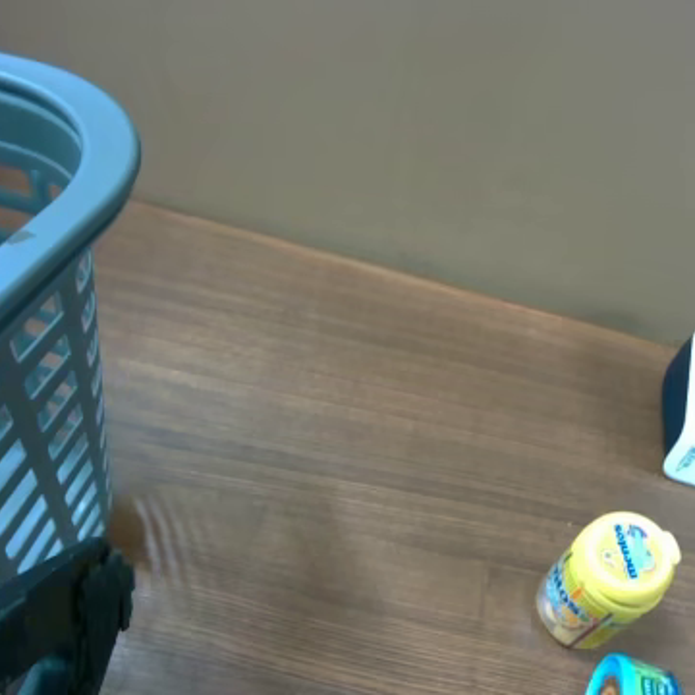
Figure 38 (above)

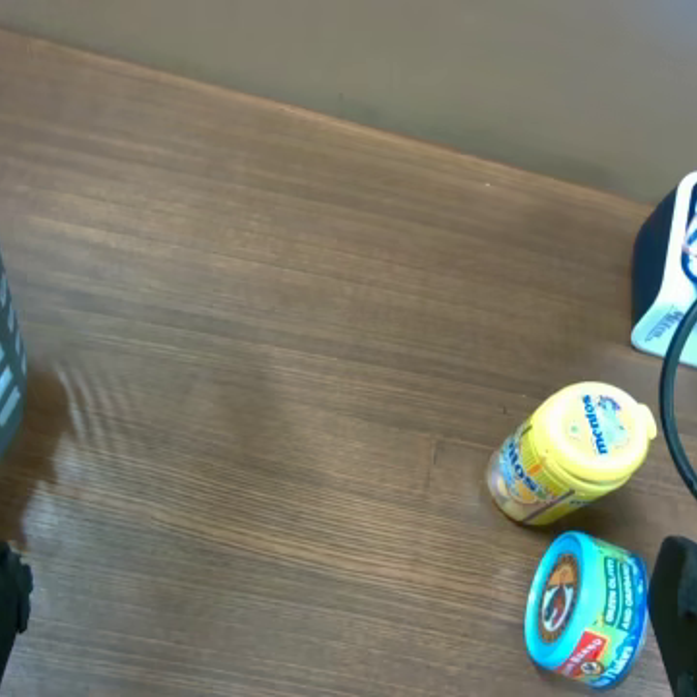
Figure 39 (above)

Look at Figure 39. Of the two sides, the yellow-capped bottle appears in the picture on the right.
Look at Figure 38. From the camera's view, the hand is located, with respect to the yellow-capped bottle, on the left.
